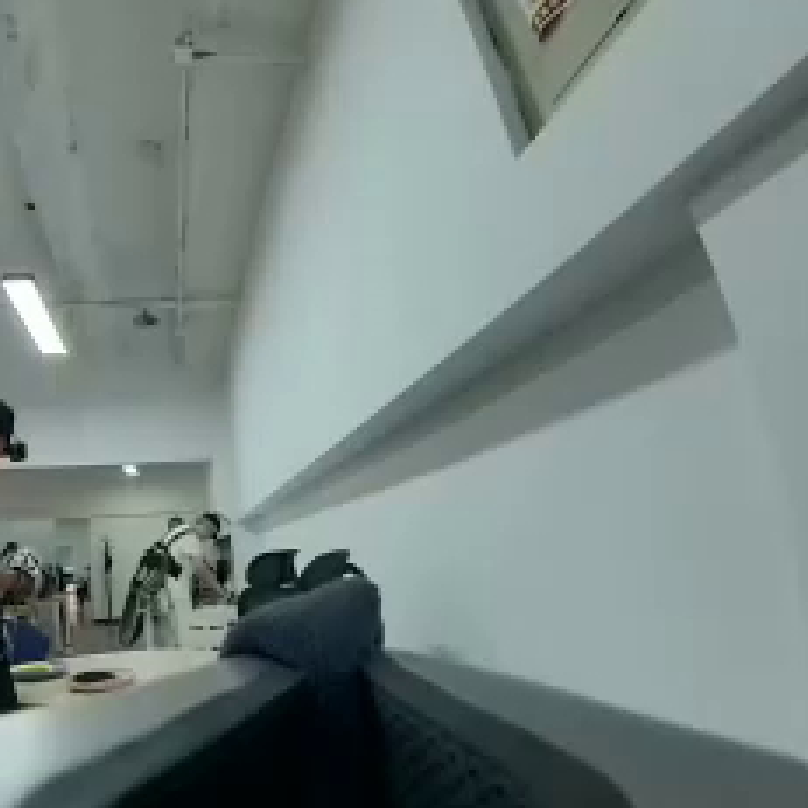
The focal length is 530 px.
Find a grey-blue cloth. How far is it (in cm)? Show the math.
Pixel: (323, 631)
Opposite edges: (256, 656), (379, 615)
Span in pixels = √((379 − 256)² + (656 − 615)²) = 130 px
True span ≈ 2.7 cm
Distance = focal length × true span ÷ span in pixels = 530 × 2.7 ÷ 130 = 11.0 cm
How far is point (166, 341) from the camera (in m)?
4.653
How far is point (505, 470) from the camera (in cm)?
108.8
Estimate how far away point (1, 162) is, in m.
2.664
